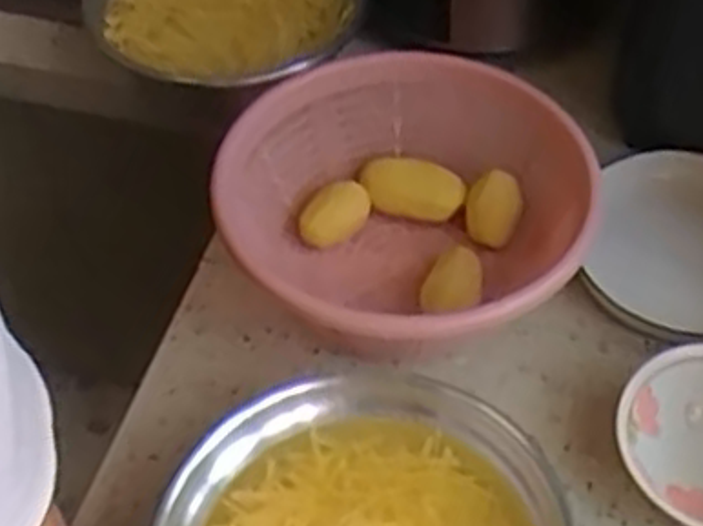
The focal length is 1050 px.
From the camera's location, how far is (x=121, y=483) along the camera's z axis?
29.76 inches

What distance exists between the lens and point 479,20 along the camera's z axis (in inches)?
41.29

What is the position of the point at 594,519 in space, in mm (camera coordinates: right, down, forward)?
(172, 182, 730)

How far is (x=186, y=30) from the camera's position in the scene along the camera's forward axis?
95.7cm

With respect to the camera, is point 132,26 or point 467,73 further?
point 132,26

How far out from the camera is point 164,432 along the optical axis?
79.1 centimetres

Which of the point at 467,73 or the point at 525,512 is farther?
the point at 467,73

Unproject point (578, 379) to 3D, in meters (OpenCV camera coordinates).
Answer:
(0.176, 0.091, 0.804)

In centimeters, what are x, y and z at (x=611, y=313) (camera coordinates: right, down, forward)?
(20.9, 4.1, 83.3)

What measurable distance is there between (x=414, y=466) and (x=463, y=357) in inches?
5.58

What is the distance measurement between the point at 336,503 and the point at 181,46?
45.0 centimetres

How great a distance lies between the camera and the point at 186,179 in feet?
3.442

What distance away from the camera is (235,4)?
990 mm

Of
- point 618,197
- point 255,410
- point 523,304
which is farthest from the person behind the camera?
point 618,197

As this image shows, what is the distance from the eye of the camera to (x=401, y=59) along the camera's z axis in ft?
2.869

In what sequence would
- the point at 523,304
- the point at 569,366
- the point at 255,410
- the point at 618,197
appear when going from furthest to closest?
1. the point at 618,197
2. the point at 569,366
3. the point at 523,304
4. the point at 255,410

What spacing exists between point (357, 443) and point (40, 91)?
0.548 m

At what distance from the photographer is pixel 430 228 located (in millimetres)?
889

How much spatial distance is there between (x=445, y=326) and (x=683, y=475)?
211 millimetres

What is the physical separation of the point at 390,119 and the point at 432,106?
0.045 meters

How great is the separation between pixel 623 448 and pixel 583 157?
228 millimetres

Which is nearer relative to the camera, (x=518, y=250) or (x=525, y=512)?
(x=525, y=512)

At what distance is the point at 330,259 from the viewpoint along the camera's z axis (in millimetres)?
891
